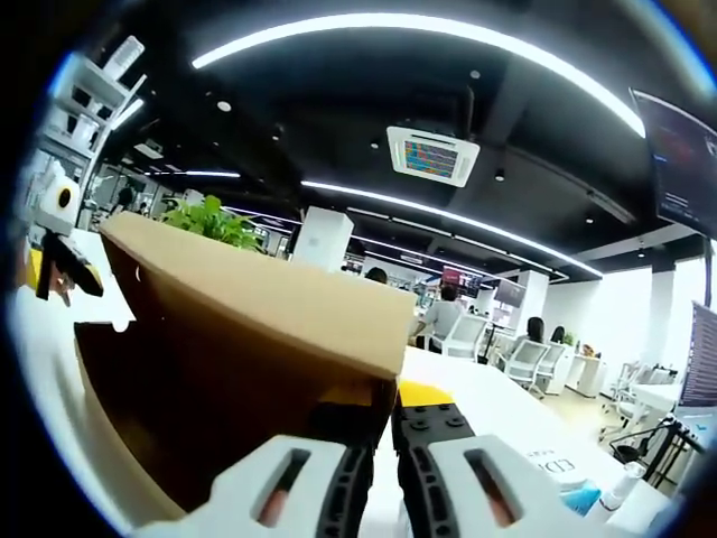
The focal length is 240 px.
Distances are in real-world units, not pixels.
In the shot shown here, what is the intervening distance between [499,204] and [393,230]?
233.1cm

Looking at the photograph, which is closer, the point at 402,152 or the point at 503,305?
the point at 402,152

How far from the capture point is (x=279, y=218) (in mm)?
4693

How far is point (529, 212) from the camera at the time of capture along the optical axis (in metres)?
3.057

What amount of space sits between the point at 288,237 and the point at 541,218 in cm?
489.1

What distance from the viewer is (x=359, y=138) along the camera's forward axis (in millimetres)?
2587

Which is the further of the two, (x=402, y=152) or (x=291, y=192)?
(x=291, y=192)

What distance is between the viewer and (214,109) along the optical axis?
2.068m

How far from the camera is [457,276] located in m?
3.351

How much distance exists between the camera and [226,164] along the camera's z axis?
362.5cm

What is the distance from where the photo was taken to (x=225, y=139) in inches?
111.61

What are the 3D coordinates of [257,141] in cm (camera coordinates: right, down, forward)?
(-185.7, -203.2, 288.2)

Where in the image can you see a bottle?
[612, 498]

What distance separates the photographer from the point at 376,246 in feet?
16.326

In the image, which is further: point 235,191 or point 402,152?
point 235,191

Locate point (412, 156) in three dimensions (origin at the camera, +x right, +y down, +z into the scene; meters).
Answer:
(0.398, -1.313, 2.401)

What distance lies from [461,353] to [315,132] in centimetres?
315.0

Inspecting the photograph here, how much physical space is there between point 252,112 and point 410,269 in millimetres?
4099
